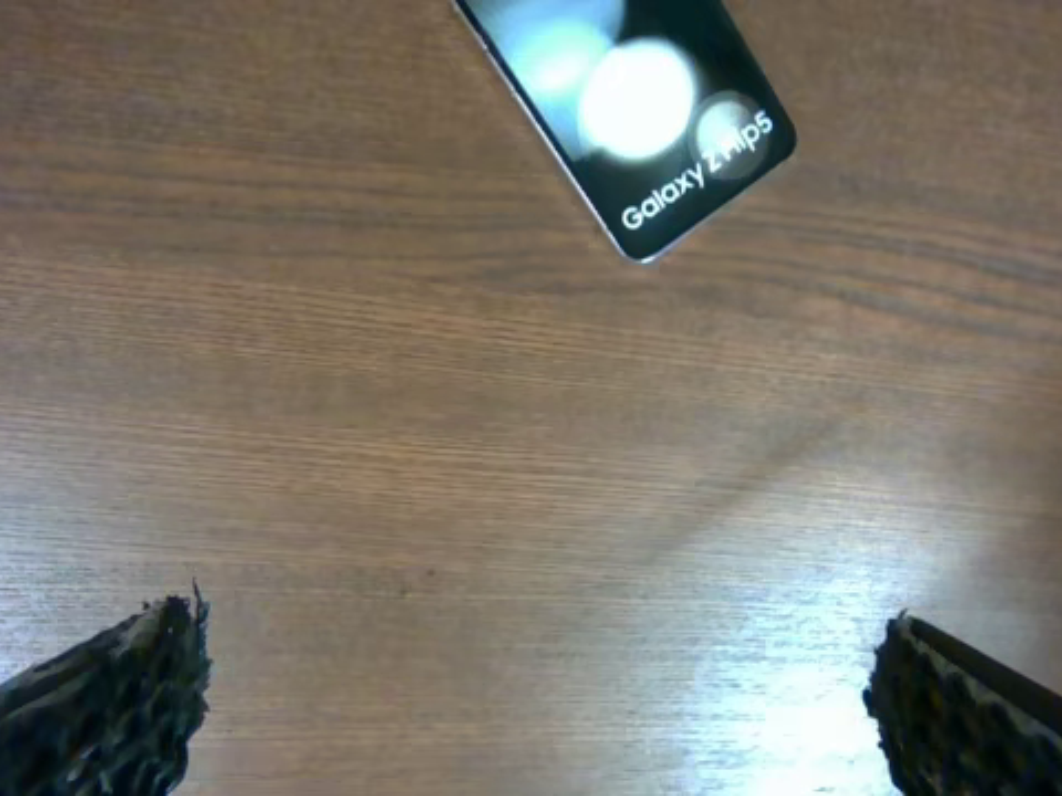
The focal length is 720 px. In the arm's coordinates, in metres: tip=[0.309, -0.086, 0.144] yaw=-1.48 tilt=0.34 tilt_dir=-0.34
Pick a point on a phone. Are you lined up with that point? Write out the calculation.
Phone: pixel (638, 85)
Going straight down, the gripper lands at: (486, 429)
Error right in the picture ≈ 0.048 m
Error up in the picture ≈ 0.112 m
Picture right, in the arm's axes = (cos(yaw), sin(yaw)) = (cos(-1.48), sin(-1.48)) = (0.091, -0.996)
Picture up, in the arm's axes = (-sin(yaw), cos(yaw)) = (0.996, 0.091)
Move = error right × picture right + error up × picture up = 0.048 × (0.091, -0.996) + 0.112 × (0.996, 0.091) = (0.116, -0.038) m
Goal = tip + move = (0.309, -0.086) + (0.116, -0.038) = (0.425, -0.124) m
Length of the move = √(0.116² + (-0.038)²) = 0.122 m
Lined up (within 0.02 m)? 0.122 ≥ 0.02, so no
